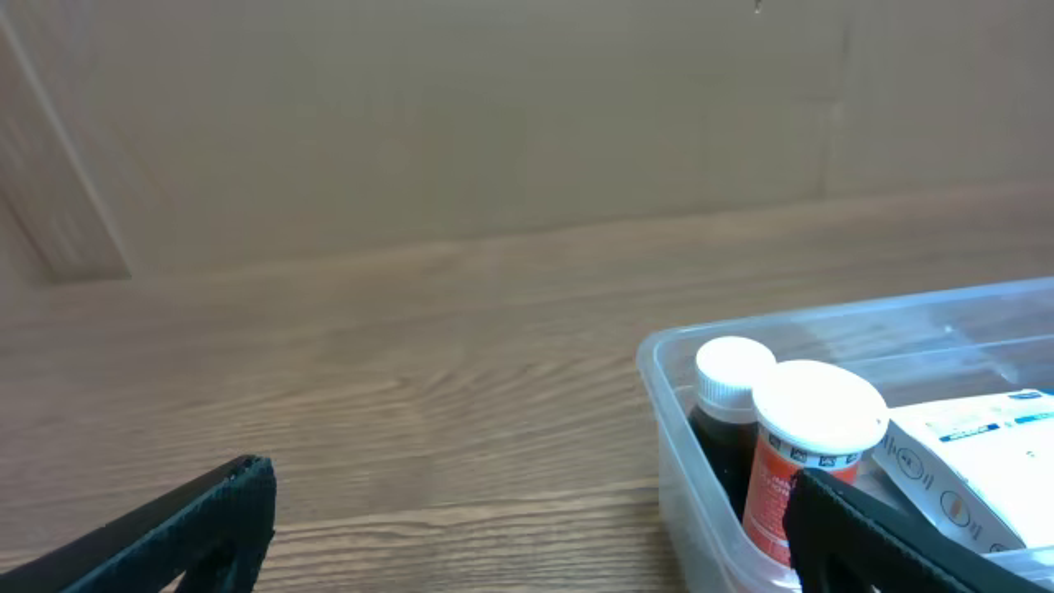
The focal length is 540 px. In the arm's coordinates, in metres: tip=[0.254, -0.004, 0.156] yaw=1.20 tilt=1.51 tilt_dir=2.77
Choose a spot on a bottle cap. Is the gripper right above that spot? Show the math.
Bottle cap: pixel (733, 359)
Where the gripper would land: below the image
Error right in the image ≈ 0.074 m
Error up in the image ≈ 0.099 m
Image right, in the arm's axes = (cos(yaw), sin(yaw)) = (cos(1.20), sin(1.20)) = (0.362, 0.932)
Image up, in the arm's axes = (-sin(yaw), cos(yaw)) = (-0.932, 0.362)
Move = error right × image right + error up × image up = 0.074 × (0.362, 0.932) + 0.099 × (-0.932, 0.362) = (-0.065, 0.105) m
Goal = tip + move = (0.254, -0.004) + (-0.065, 0.105) = (0.189, 0.101) m
Distance to move = √((-0.065)² + 0.105²) = 0.123 m
Lined up (within 0.02 m)? 0.123 ≥ 0.02, so no
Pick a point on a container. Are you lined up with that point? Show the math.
Container: pixel (946, 345)
Where the gripper would land: below the image
Error right in the image ≈ 0.206 m
Error up in the image ≈ 0.157 m
Image right, in the arm's axes = (cos(yaw), sin(yaw)) = (cos(1.20), sin(1.20)) = (0.362, 0.932)
Image up, in the arm's axes = (-sin(yaw), cos(yaw)) = (-0.932, 0.362)
Move = error right × image right + error up × image up = 0.206 × (0.362, 0.932) + 0.157 × (-0.932, 0.362) = (-0.072, 0.249) m
Goal = tip + move = (0.254, -0.004) + (-0.072, 0.249) = (0.182, 0.245) m
Distance to move = √((-0.072)² + 0.249²) = 0.259 m
Lined up (within 0.02 m)? 0.259 ≥ 0.02, so no
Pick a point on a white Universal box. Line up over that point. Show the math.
White Universal box: pixel (964, 452)
Where the gripper would land: below the image
Error right in the image ≈ 0.190 m
Error up in the image ≈ 0.109 m
Image right, in the arm's axes = (cos(yaw), sin(yaw)) = (cos(1.20), sin(1.20)) = (0.362, 0.932)
Image up, in the arm's axes = (-sin(yaw), cos(yaw)) = (-0.932, 0.362)
Move = error right × image right + error up × image up = 0.190 × (0.362, 0.932) + 0.109 × (-0.932, 0.362) = (-0.033, 0.217) m
Goal = tip + move = (0.254, -0.004) + (-0.033, 0.217) = (0.221, 0.213) m
Distance to move = √((-0.033)² + 0.217²) = 0.219 m
Lined up before moving (within 0.02 m)? 0.219 ≥ 0.02, so no
